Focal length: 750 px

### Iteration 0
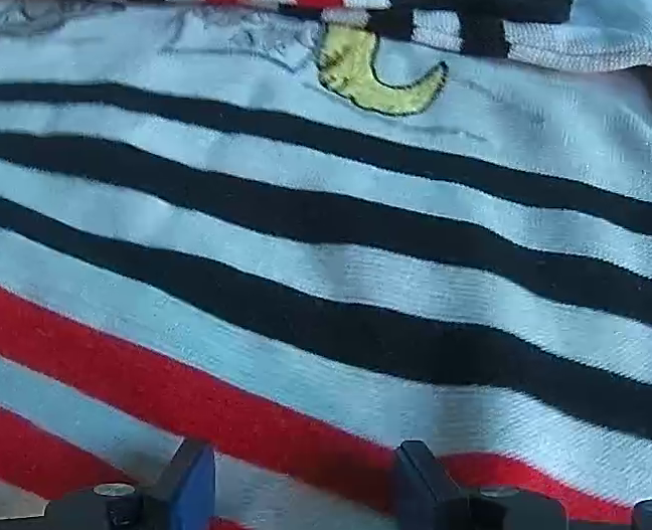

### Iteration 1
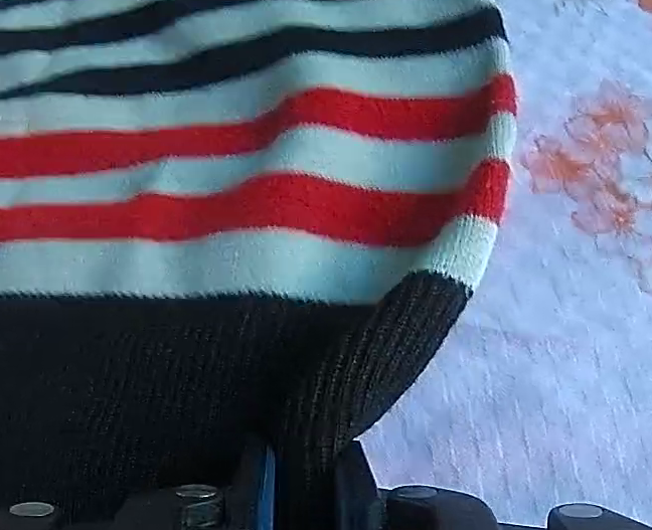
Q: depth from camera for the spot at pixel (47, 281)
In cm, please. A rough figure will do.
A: 21 cm
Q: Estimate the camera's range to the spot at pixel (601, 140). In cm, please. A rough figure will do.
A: 22 cm
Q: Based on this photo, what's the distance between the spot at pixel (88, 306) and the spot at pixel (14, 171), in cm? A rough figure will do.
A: 7 cm
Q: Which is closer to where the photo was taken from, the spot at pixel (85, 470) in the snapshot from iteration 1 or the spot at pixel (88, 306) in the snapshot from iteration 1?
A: the spot at pixel (85, 470) in the snapshot from iteration 1
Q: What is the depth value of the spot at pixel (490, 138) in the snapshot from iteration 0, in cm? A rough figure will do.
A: 26 cm
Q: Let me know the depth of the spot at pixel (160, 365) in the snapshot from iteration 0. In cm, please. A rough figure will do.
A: 19 cm
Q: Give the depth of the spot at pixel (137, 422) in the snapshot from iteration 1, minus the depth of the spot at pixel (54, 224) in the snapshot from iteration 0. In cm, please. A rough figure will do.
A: -4 cm
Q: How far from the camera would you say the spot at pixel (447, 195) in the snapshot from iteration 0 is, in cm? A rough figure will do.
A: 23 cm
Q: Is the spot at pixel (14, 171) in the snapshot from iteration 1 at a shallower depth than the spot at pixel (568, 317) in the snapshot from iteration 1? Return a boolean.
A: false
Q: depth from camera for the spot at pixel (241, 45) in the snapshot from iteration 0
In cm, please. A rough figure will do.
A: 29 cm
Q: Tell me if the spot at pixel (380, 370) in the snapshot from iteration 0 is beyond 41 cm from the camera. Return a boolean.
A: false
